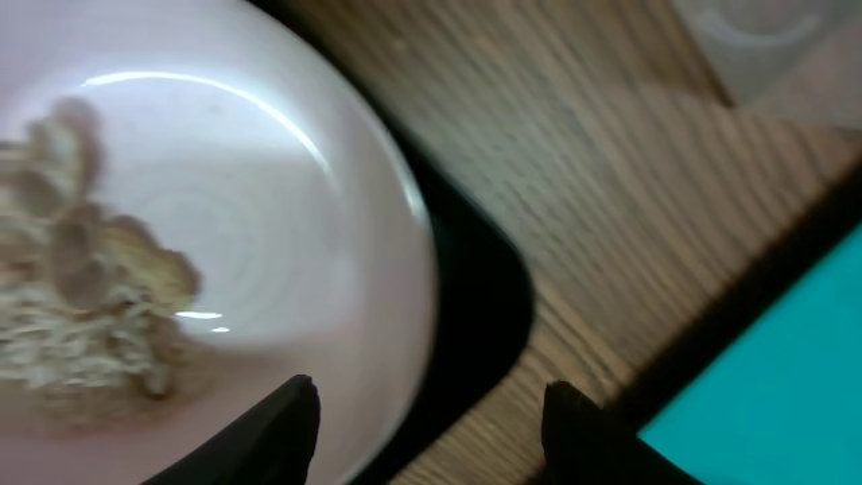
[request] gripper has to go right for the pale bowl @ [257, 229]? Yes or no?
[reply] No.
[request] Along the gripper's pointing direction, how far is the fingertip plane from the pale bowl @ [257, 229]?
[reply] About 4.1 cm along the axis.
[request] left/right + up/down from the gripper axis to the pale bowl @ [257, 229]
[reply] The gripper should go 4.8 cm left and 2.2 cm up.
